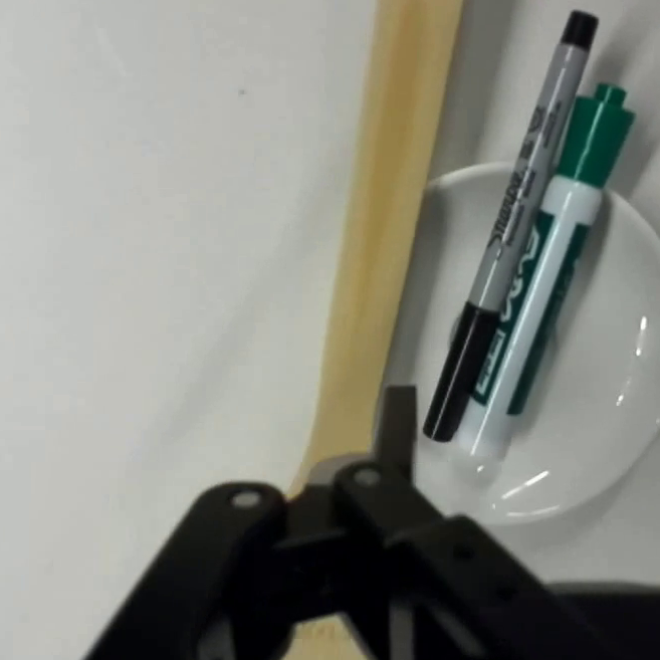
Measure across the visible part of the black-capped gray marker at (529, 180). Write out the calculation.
Physical size: about 13.5 cm
Edge pixels: (443, 440), (586, 13)
Size in pixels = sqrt((586 - 443)^2 + (440 - 13)^2) = 450 px
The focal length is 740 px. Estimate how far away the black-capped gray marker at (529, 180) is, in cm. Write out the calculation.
Depth = focal length * physical size / size in pixels = 740 * 13.5 / 450 = 22.2 cm
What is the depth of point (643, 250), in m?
0.243
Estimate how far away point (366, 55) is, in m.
0.228
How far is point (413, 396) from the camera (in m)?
0.155
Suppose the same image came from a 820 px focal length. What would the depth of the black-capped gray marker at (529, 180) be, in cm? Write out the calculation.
Depth = focal length * physical size / size in pixels = 820 * 13.5 / 450 = 24.6 cm
